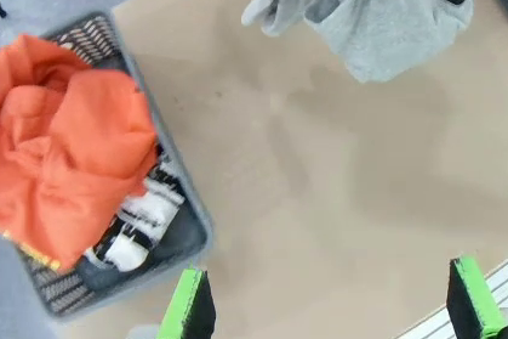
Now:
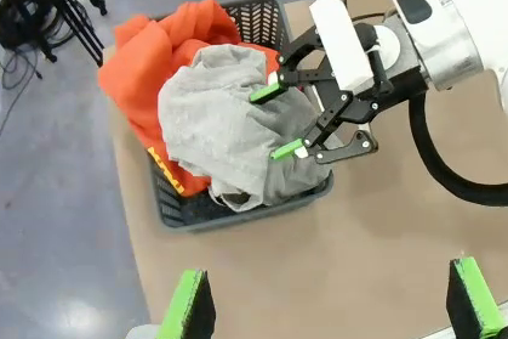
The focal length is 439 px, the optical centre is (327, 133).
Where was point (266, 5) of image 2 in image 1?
[98, 19]
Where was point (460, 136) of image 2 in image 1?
[376, 114]
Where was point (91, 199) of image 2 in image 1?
hidden
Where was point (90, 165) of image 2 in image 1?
hidden
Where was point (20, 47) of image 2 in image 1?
out of view
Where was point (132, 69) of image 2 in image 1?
out of view
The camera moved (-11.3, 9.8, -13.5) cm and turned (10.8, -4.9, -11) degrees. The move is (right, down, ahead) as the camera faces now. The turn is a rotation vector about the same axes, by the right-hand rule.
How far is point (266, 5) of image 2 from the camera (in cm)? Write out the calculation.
Same point in image 1: (98, 19)
Lens distortion: too large to triangulate
Depth ≈ 62.5 cm
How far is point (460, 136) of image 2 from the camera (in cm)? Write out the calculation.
Same point in image 1: (376, 114)
Lens distortion: small
Without the rotation = (376, 114) rotated by (-10.8, 4.9, 11) degrees = (410, 211)
Shift in y = 211 - 136 = 75 px
Pixels from centre = 211 - 133 = 78 px
Depth = (focal length * move down - pixels from centre * move ahead) / shift = (439 * 9.8 - 78 * (-13.5)) / 75 = (4302.2 - (-1053)) / 75 = 5355.2 / 75 = 71.4 cm
